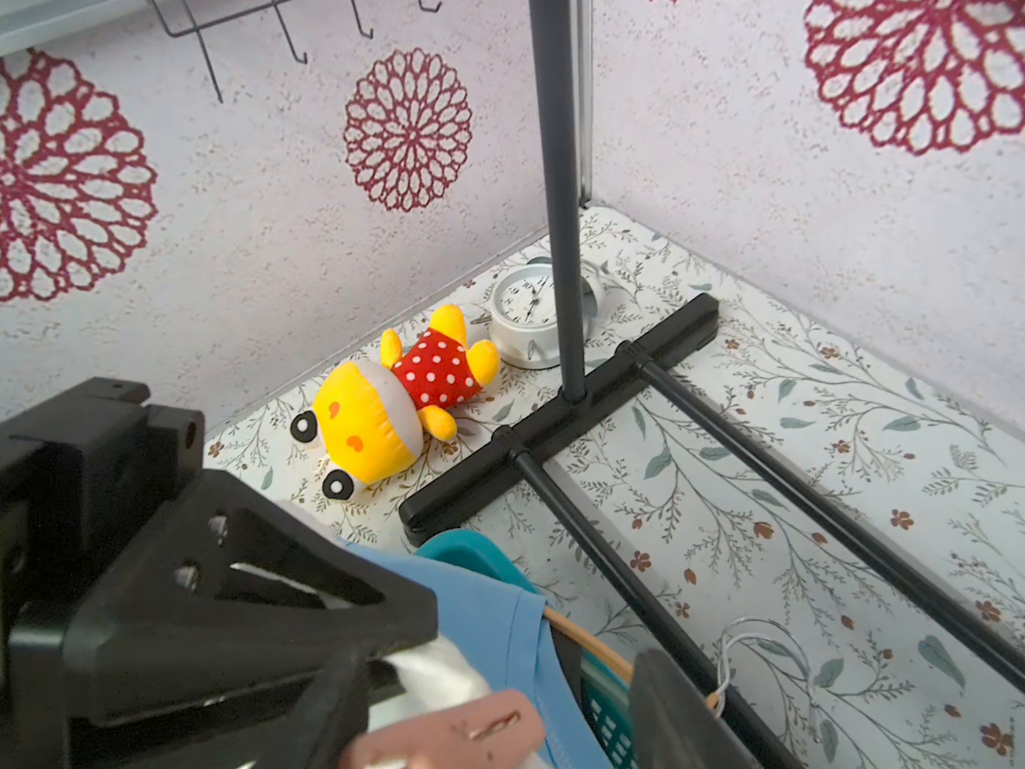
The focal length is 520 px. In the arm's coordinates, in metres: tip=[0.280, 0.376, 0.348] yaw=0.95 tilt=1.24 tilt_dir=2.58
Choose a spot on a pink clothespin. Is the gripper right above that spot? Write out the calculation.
Pink clothespin: pixel (463, 746)
Going straight down, the gripper lands at: (528, 733)
Gap right in the picture ≈ -0.012 m
Gap up in the picture ≈ -0.005 m
Picture right, in the arm's axes = (cos(yaw), sin(yaw)) = (cos(0.95), sin(0.95)) = (0.582, 0.813)
Picture up, in the arm's axes = (-sin(yaw), cos(yaw)) = (-0.813, 0.582)
Move = gap right × picture right + gap up × picture up = -0.012 × (0.582, 0.813) + (-0.005) × (-0.813, 0.582) = (-0.003, -0.013) m
Goal = tip + move = (0.280, 0.376) + (-0.003, -0.013) = (0.277, 0.363) m
Length of the move = √((-0.003)² + (-0.013)²) = 0.013 m
Lined up (within 0.02 m)? 0.013 < 0.02, so yes
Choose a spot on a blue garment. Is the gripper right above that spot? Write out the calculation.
Blue garment: pixel (494, 622)
Going straight down, the gripper lands at: (528, 733)
Gap right in the picture ≈ -0.037 m
Gap up in the picture ≈ 0.088 m
Picture right, in the arm's axes = (cos(yaw), sin(yaw)) = (cos(0.95), sin(0.95)) = (0.582, 0.813)
Picture up, in the arm's axes = (-sin(yaw), cos(yaw)) = (-0.813, 0.582)
Move = gap right × picture right + gap up × picture up = -0.037 × (0.582, 0.813) + 0.088 × (-0.813, 0.582) = (-0.093, 0.021) m
Goal = tip + move = (0.280, 0.376) + (-0.093, 0.021) = (0.187, 0.397) m
Length of the move = √((-0.093)² + 0.021²) = 0.095 m
Lined up (within 0.02 m)? 0.095 ≥ 0.02, so no
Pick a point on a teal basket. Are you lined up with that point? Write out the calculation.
Teal basket: pixel (457, 547)
Going straight down, the gripper lands at: (528, 733)
Gap right in the picture ≈ -0.068 m
Gap up in the picture ≈ 0.145 m
Picture right, in the arm's axes = (cos(yaw), sin(yaw)) = (cos(0.95), sin(0.95)) = (0.582, 0.813)
Picture up, in the arm's axes = (-sin(yaw), cos(yaw)) = (-0.813, 0.582)
Move = gap right × picture right + gap up × picture up = -0.068 × (0.582, 0.813) + 0.145 × (-0.813, 0.582) = (-0.157, 0.029) m
Goal = tip + move = (0.280, 0.376) + (-0.157, 0.029) = (0.123, 0.405) m
Length of the move = √((-0.157)² + 0.029²) = 0.160 m
Lined up (within 0.02 m)? 0.160 ≥ 0.02, so no
